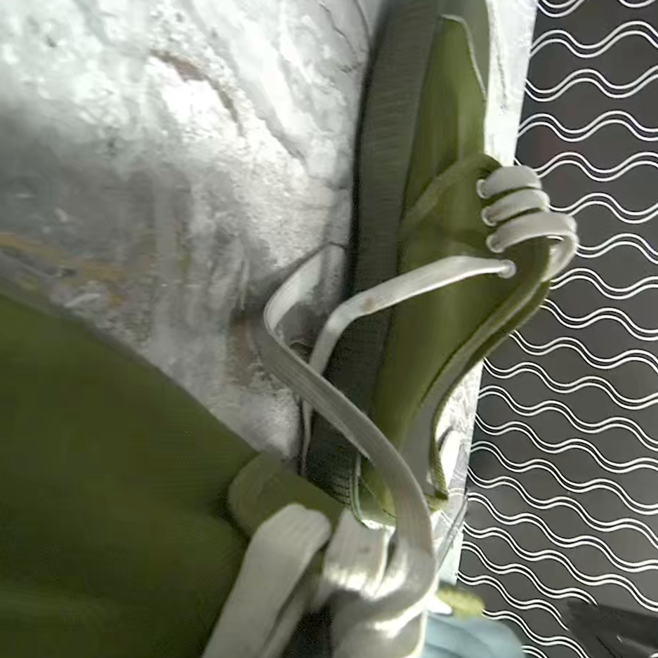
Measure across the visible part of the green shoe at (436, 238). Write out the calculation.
True size ≈ 9.5 cm
Endpoints: (356, 222), (564, 266)
Apparent size = √((564 - 356)² + (266 - 222)²) = 213 px
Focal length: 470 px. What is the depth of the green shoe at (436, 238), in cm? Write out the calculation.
Distance = focal length × true size / apparent size = 470 × 9.5 / 213 = 21.0 cm
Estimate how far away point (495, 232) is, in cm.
20.2
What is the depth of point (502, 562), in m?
0.744
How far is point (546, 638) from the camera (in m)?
0.740
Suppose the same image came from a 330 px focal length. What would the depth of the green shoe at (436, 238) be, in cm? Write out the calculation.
Distance = focal length × true size / apparent size = 330 × 9.5 / 213 = 14.7 cm
